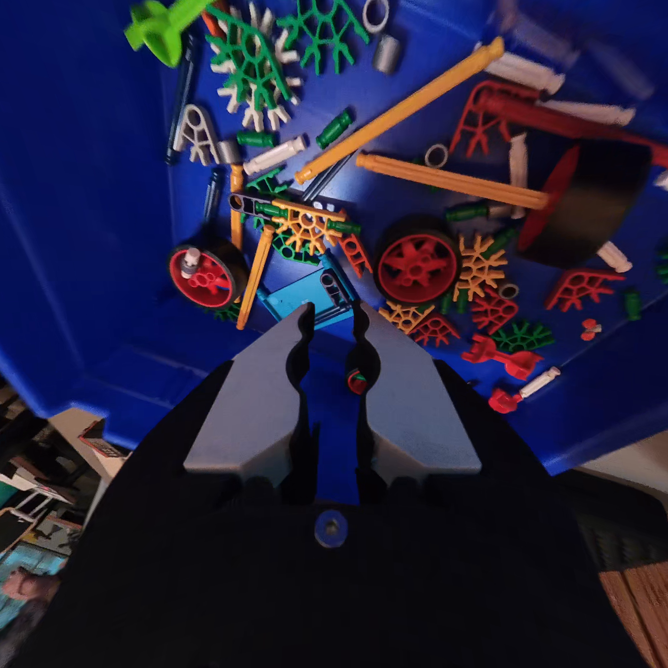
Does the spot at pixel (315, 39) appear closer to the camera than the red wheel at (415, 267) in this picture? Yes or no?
yes
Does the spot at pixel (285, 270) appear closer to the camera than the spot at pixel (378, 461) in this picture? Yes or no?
no
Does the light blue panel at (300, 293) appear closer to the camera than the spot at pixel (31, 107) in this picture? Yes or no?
no
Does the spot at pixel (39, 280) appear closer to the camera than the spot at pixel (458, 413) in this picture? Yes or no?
no
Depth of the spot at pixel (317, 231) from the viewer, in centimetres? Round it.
~15 cm
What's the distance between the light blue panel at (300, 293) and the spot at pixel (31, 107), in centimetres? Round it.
~13 cm
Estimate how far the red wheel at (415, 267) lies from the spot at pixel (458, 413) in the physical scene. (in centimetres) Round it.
~9 cm
